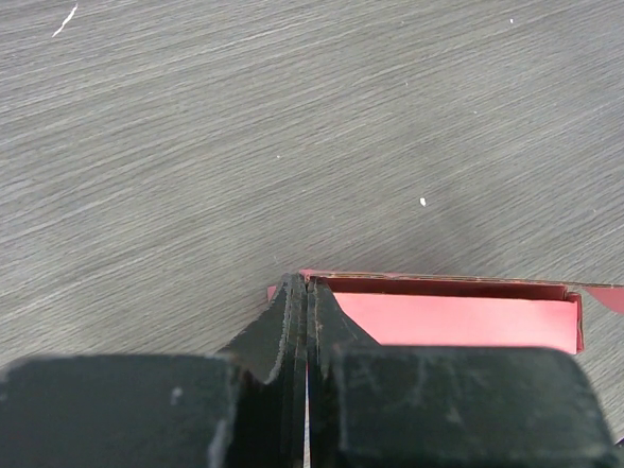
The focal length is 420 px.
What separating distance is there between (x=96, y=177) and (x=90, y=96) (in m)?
0.049

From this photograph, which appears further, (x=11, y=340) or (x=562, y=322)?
(x=11, y=340)

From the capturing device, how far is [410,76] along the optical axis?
28.6cm

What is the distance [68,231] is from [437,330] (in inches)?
7.46

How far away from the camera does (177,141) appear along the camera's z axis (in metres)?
0.241

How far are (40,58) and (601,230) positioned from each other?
376 mm

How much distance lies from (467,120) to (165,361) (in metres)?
0.294

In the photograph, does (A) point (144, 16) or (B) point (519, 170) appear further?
(B) point (519, 170)

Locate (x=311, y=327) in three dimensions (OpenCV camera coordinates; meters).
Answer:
(0.000, 0.022, 0.097)

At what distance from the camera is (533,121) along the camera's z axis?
300mm

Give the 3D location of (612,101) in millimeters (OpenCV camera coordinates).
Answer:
(236, -104, 322)

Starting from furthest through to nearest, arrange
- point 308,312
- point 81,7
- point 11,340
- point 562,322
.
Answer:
point 81,7, point 11,340, point 562,322, point 308,312

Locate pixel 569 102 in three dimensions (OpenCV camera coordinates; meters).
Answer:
(0.195, -0.100, 0.312)

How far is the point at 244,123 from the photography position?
25.3cm

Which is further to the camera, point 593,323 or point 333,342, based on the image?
point 593,323

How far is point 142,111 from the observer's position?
24.1 centimetres

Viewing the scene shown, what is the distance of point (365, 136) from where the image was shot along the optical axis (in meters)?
0.268

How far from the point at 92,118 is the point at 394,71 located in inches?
7.55

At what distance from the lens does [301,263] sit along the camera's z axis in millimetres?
240

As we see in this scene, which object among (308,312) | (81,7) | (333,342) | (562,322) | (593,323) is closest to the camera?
(333,342)

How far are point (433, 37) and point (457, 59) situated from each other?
0.024m

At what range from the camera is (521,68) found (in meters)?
0.309

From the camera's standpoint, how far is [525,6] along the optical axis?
32.5cm
